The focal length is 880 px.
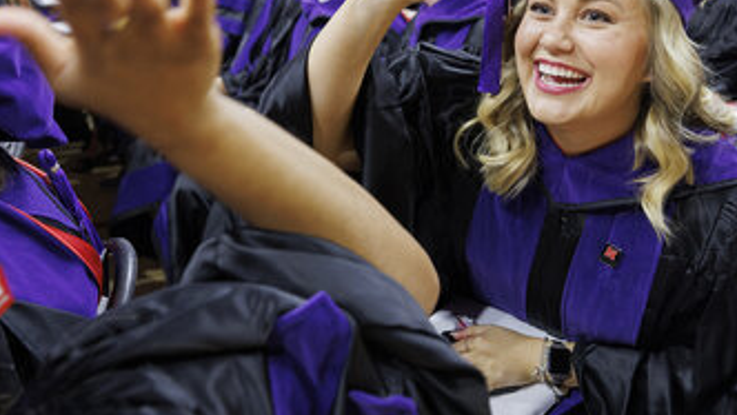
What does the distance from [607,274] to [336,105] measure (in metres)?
0.70

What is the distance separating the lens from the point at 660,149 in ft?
6.38

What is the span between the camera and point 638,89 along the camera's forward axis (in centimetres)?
203

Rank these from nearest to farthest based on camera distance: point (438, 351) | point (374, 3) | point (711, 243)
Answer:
point (438, 351)
point (374, 3)
point (711, 243)

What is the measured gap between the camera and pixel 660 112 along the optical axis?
1.99 meters

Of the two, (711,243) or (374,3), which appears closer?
(374,3)

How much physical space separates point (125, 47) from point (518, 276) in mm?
1488

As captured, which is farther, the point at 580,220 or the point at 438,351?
the point at 580,220

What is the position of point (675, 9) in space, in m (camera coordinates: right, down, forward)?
(0.70, -0.45, 1.99)

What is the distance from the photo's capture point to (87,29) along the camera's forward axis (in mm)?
717

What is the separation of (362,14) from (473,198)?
2.28 ft

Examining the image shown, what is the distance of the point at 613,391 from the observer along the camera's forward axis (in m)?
1.87

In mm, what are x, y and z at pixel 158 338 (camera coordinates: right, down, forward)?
(-198, 124, 843)

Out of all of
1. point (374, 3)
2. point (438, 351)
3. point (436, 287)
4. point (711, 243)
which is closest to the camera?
point (438, 351)

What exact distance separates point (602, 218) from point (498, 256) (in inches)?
10.6

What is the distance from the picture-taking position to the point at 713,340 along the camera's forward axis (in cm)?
186

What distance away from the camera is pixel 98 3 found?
2.30 ft

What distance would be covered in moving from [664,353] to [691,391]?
3.9 inches

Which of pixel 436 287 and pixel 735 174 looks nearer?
pixel 436 287

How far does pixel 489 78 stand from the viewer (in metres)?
2.11

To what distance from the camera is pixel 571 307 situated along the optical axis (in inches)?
78.5

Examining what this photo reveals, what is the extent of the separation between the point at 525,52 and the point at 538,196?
1.11 ft

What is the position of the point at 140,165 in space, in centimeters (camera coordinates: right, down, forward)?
(-122, -23, 477)
